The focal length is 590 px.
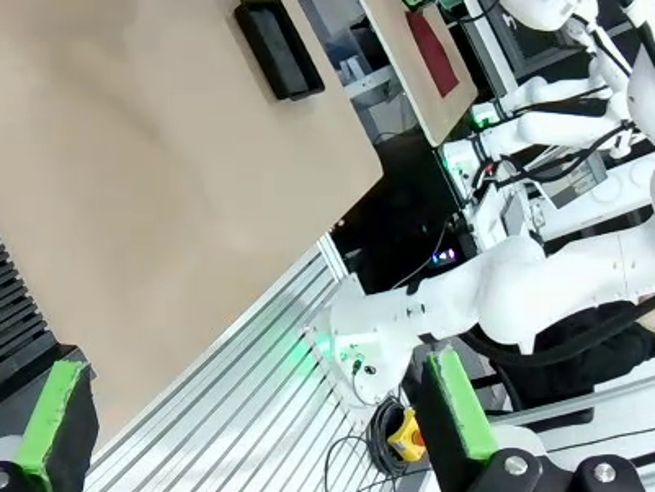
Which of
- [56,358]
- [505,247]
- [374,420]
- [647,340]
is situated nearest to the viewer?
[56,358]

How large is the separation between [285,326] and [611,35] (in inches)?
170.82

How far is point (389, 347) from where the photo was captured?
42.14 inches

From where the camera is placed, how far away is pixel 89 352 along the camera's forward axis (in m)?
0.487

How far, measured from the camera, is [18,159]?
1.570 ft

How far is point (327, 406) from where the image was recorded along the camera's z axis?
40.60 inches

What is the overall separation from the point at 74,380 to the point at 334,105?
39.03 inches

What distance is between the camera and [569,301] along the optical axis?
0.880 metres

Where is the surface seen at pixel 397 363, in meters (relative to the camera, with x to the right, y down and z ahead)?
(0.133, 0.220, 1.091)

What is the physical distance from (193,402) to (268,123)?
41.8 cm

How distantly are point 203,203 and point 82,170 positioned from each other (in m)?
0.172

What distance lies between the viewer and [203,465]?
0.756 metres

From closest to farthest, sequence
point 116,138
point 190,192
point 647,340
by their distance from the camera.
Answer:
point 116,138
point 190,192
point 647,340

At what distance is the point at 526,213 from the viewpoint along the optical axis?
2.766 metres

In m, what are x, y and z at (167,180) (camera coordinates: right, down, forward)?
(-0.179, -0.073, 0.644)

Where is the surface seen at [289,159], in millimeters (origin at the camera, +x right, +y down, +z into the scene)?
(-56, -130, 887)

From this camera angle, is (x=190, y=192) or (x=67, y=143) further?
(x=190, y=192)

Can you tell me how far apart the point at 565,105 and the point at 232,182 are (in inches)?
87.53

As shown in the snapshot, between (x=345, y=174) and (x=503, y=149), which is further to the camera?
(x=503, y=149)

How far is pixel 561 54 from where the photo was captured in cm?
435.0

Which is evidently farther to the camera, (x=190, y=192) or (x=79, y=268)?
(x=190, y=192)

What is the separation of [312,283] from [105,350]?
62.8cm

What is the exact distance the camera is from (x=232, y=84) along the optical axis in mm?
816
